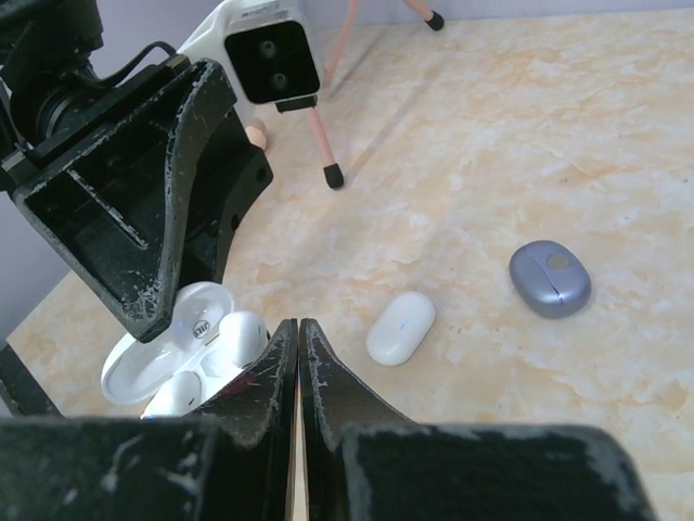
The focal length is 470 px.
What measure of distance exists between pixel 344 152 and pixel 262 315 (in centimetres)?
23.4

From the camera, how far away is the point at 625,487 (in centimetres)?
3.2

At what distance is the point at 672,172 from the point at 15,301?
0.81 meters

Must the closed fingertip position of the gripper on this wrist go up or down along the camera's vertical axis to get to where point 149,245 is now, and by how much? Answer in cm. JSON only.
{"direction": "up", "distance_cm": 2.7}

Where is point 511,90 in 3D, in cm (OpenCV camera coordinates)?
(18.2, -19.0, 53.8)

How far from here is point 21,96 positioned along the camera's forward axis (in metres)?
0.23

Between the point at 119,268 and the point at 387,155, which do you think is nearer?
the point at 119,268

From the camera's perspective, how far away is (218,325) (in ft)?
0.54

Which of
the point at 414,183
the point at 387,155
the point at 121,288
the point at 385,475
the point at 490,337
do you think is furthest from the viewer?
the point at 387,155

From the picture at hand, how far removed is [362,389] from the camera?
91 mm

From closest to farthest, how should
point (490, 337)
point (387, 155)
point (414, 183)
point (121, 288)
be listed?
point (121, 288), point (490, 337), point (414, 183), point (387, 155)

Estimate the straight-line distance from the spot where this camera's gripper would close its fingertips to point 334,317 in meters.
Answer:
0.28

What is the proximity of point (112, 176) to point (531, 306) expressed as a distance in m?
0.30

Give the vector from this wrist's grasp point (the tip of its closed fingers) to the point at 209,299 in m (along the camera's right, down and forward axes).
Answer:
(-0.033, -0.008, 0.014)

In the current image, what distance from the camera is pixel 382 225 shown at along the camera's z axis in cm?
48.1

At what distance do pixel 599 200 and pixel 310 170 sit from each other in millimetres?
315

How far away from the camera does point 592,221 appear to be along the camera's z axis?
1.308ft

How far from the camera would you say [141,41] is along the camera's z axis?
2.262 ft

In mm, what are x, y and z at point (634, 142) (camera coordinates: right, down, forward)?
(255, -104, 433)

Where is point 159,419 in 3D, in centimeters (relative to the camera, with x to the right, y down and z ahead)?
(-1.4, 1.2, 3.3)

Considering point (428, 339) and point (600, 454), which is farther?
point (428, 339)

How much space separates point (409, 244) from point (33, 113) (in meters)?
0.32

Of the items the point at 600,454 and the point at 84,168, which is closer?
the point at 600,454

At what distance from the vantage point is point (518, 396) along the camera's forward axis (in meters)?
0.33

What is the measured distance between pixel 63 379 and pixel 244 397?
535 mm

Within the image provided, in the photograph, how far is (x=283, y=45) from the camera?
0.22m

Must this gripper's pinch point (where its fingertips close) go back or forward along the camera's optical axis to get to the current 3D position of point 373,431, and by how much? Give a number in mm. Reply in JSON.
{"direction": "back", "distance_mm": 115}
